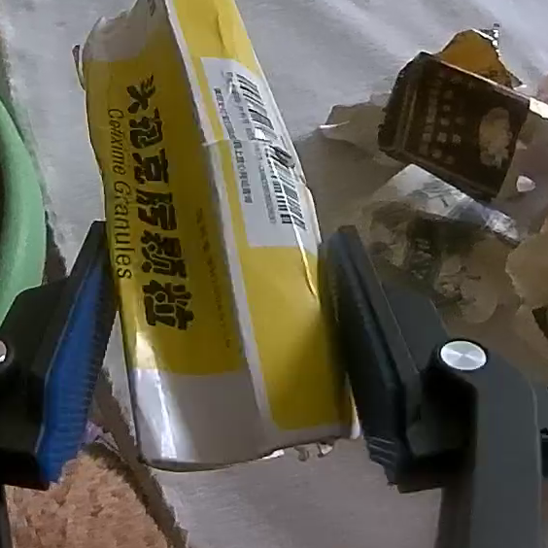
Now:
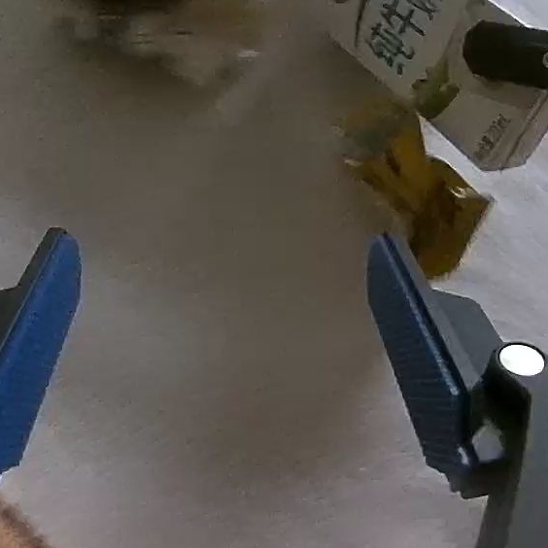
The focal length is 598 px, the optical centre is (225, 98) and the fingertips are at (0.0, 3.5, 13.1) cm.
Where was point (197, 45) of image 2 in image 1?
[483, 289]
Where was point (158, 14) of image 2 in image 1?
[458, 257]
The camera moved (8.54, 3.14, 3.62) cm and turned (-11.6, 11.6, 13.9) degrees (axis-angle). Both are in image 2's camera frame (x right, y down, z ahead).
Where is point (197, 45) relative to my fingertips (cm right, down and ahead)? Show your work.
In image 1: (483, 289)
Lens distortion: too large to triangulate
Depth ≈ 23.0 cm
Right of the camera = (x − centre x) × depth / focal length = (197 − 225) × 23.0 / 598 = -1.1 cm
Down from the camera = (y − centre y) × depth / focal length = (45 − 98) × 23.0 / 598 = -2.0 cm
Offset = (right, down, depth) − fingertips = (-1.1, -2.0, 23.0) − (0.0, 3.5, 13.1) = (-1.1, -5.5, 9.9) cm
Between the fingers? no
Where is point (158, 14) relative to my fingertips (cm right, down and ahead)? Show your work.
In image 1: (458, 257)
Lens distortion: too large to triangulate
Depth ≈ 22.8 cm
Right of the camera = (x − centre x) × depth / focal length = (158 − 225) × 22.8 / 598 = -2.6 cm
Down from the camera = (y − centre y) × depth / focal length = (14 − 98) × 22.8 / 598 = -3.2 cm
Offset = (right, down, depth) − fingertips = (-2.6, -3.2, 22.8) − (0.0, 3.5, 13.1) = (-2.6, -6.7, 9.7) cm
Between the fingers? no
